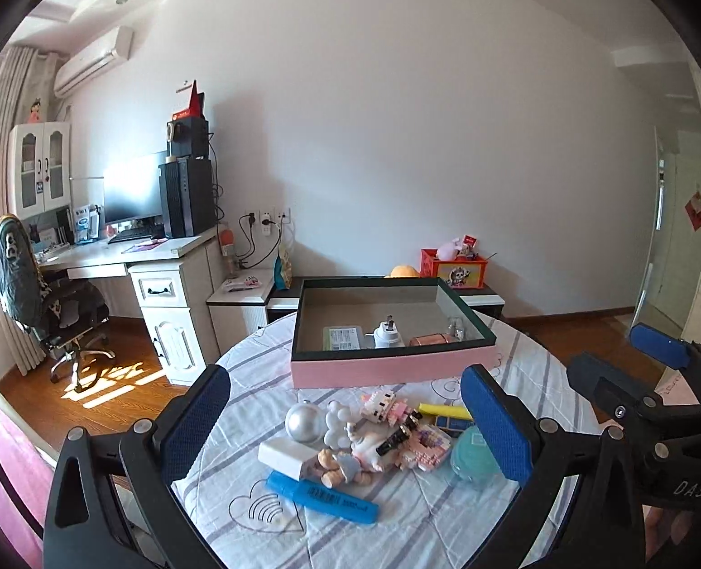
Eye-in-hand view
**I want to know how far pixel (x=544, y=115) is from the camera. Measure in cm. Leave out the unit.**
127

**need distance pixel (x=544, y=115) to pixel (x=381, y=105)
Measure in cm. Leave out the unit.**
115

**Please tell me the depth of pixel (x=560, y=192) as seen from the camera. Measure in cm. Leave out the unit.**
145

